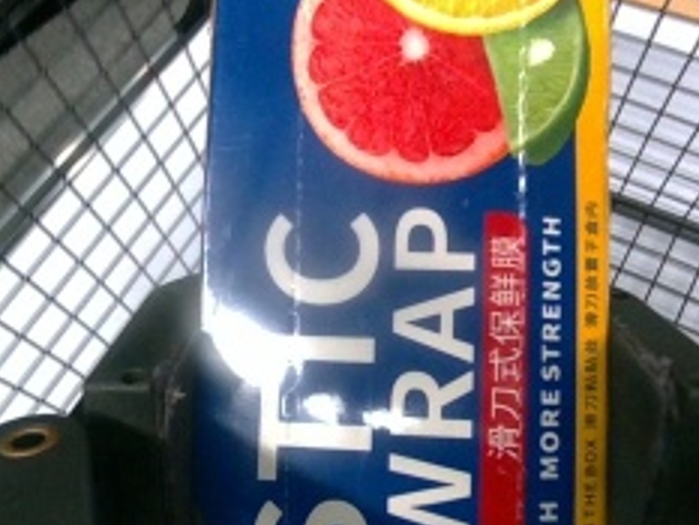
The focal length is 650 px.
depth from camera for the blue box near column 403, row 307
Report lengths in inches. Just the number.
=> 2.8
In terms of distance to the camera, which is greater: pixel column 583, row 130 or pixel column 691, row 331?
=> pixel column 691, row 331
Which object, pixel column 76, row 250 or pixel column 442, row 160, has more distance to the camera?
=> pixel column 76, row 250
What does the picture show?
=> It shows a close-up of a blue wrap box with citrus fruit artwork between dark gripper jaws, in front of wire mesh.
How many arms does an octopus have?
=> An octopus has eight arms.
How far from the camera would you say pixel column 226, row 265 is? Report lengths in inches. Just the number.
=> 2.9
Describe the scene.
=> A blue box of wrap with citrus slices printed on it stands close to the camera, between the dark jaws of a gripper. Its large white lettering runs sideways, with a red strip of Chinese characters and a yellow edge beside it. Dark wire mesh and pale slats are visible behind.
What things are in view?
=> A blue wrap box, dark gripper jaws, dark wire mesh and pale slats.
